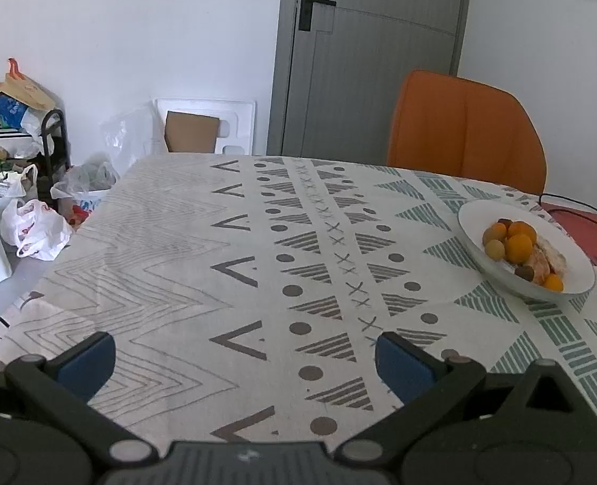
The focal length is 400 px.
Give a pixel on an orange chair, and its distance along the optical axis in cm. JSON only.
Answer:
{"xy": [464, 131], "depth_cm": 92.5}

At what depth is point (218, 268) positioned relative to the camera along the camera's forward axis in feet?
1.218

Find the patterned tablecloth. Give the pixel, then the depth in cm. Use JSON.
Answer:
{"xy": [172, 269], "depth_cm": 35.9}

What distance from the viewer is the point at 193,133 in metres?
1.717

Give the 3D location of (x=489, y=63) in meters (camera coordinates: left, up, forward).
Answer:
(-0.863, 0.773, 1.471)

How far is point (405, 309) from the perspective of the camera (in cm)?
36.3

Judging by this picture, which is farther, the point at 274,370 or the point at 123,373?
the point at 274,370

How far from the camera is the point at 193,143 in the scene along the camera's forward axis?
1.738m

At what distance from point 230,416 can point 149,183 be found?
1.203 feet

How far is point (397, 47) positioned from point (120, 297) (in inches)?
69.24

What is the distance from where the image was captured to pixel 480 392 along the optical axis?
0.278ft

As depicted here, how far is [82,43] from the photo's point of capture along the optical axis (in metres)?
1.453

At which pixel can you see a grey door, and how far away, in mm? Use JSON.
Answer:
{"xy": [379, 19], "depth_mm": 1575}

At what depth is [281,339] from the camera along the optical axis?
12.29 inches

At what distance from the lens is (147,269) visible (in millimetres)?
354

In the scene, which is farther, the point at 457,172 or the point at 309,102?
the point at 309,102

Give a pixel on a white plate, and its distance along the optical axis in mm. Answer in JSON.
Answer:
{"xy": [581, 275], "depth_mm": 411}

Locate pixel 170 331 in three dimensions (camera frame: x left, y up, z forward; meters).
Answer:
(0.100, -0.071, 0.297)

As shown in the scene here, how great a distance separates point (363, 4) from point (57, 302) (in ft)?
5.724

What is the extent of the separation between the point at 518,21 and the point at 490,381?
168.3cm

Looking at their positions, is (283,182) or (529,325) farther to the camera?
(283,182)
